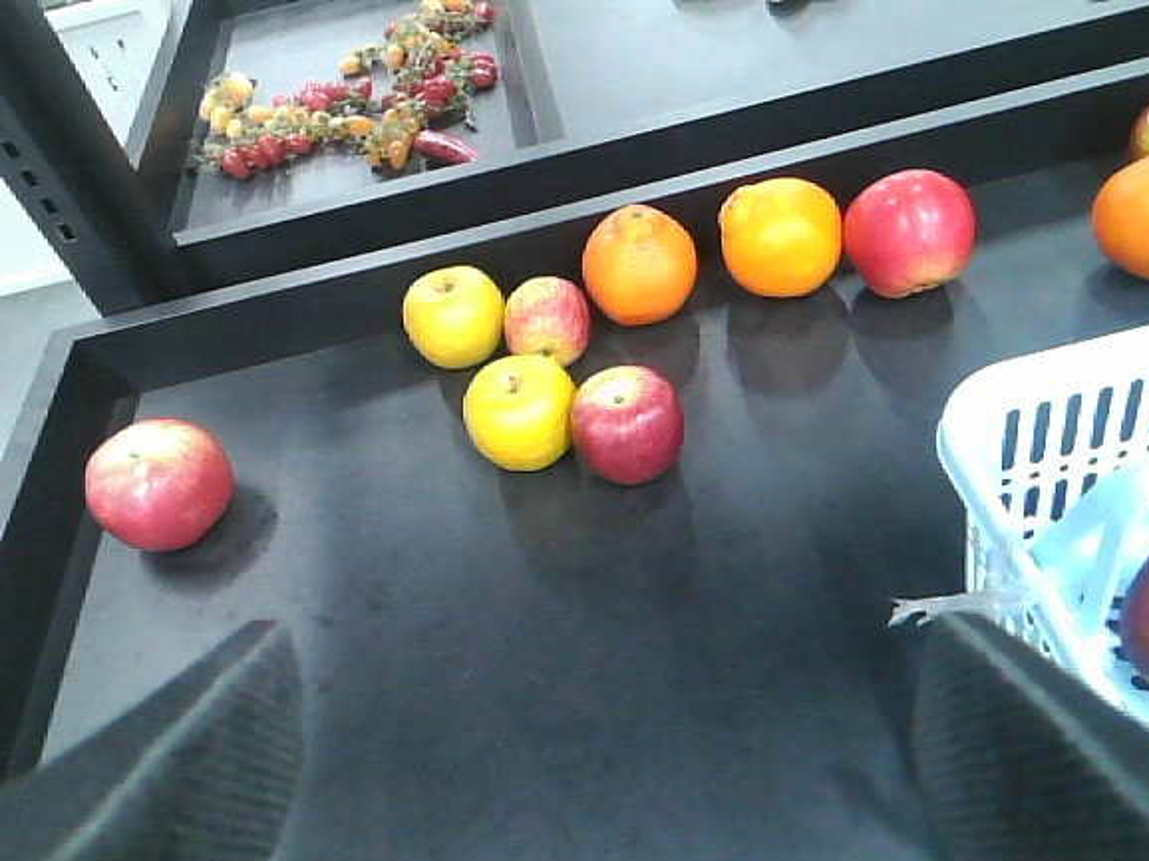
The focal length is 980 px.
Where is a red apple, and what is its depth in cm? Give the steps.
Location: (156, 478)
Opposite edges: (113, 435), (207, 530)
Apparent span = √((207 - 113)² + (530 - 435)²) = 134 px
True span ≈ 9.0 cm
Distance = focal length × true span / apparent span = 980 × 9.0 / 134 = 65.8 cm
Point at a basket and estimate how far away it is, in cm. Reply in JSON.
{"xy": [1088, 452], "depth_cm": 53.5}
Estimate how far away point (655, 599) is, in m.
0.610
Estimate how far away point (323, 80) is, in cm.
120.4
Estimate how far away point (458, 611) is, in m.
0.629
